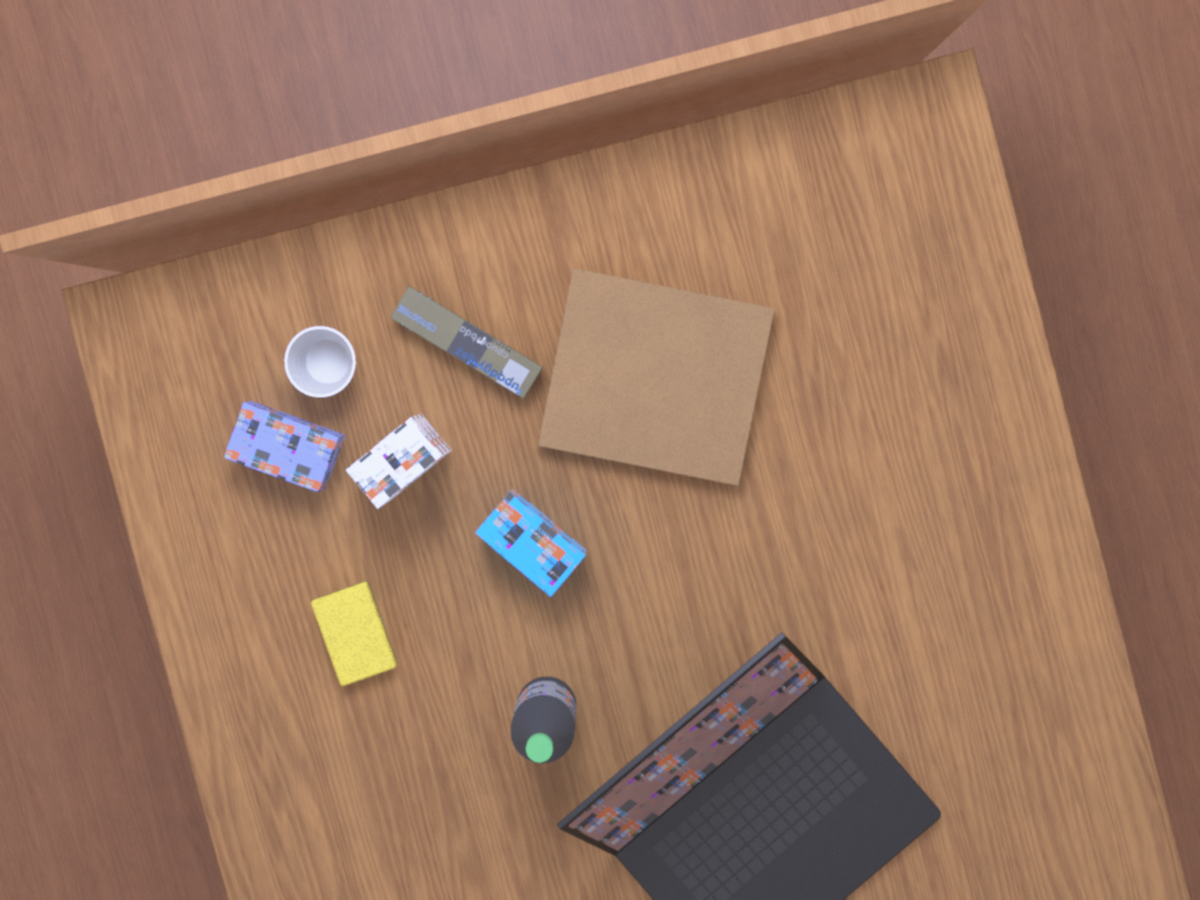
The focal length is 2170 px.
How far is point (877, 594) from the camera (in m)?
2.742
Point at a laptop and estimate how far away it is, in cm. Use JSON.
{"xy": [759, 794], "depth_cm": 274.1}
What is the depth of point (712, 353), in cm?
269.7
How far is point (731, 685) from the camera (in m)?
2.550
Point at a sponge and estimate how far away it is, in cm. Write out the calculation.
Pixel: (354, 633)
Opposite edges: (339, 591), (370, 676)
Size in pixels = sqrt((370 - 339)^2 + (676 - 591)^2) = 90 px
Actual size: about 11.4 cm
Distance from the camera = focal length * actual size / size in pixels = 2170 * 11.4 / 90 = 274.9 cm
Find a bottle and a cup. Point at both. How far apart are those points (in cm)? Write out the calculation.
Bottle: pixel (544, 720), depth: about 252.2 cm
Cup: pixel (319, 361), depth: about 272.7 cm
Offset in the image plane: about 51.4 cm
Depth offset = 272.7 - 252.2 = 20.5 cm
Total distance = sqrt(offset in the image plane^2 + depth offset^2) = sqrt(51.4^2 + 20.5^2) = 55.3 cm
